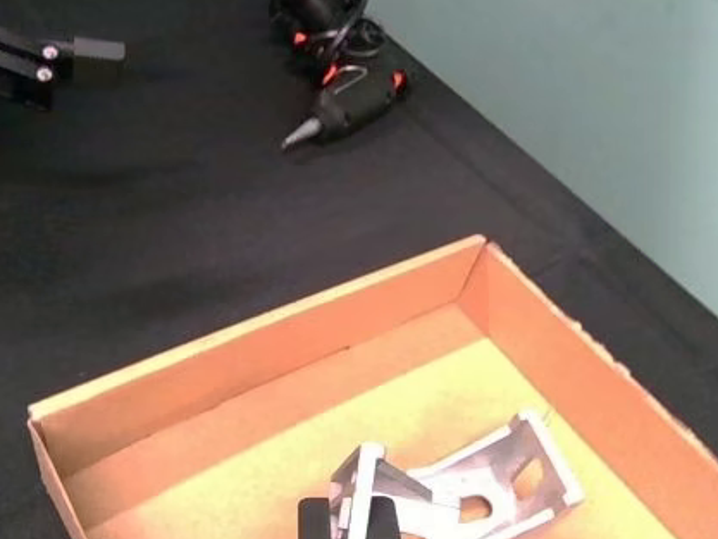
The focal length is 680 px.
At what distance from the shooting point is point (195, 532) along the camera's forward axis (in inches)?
8.73

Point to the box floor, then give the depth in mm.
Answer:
[264,501], 236 mm

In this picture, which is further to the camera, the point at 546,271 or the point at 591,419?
the point at 546,271

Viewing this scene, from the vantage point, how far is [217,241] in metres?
0.320

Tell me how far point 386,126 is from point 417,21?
20.13 inches

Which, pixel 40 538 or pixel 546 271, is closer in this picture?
pixel 40 538

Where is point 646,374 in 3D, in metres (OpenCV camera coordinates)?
(0.136, 0.050, 0.335)

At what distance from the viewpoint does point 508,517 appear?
24.9 cm

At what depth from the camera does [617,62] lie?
67.7 centimetres

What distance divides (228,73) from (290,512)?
286mm

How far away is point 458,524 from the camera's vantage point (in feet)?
0.801

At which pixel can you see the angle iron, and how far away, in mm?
[469,483], 255 mm

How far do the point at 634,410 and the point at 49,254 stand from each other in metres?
0.251

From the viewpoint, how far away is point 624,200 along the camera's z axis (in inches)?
28.07

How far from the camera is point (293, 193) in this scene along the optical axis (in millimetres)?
359

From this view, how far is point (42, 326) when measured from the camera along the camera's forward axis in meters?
0.261

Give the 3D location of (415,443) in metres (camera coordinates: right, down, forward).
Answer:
(0.022, 0.069, 0.271)

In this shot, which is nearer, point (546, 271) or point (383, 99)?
point (546, 271)

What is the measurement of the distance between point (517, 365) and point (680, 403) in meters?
0.082
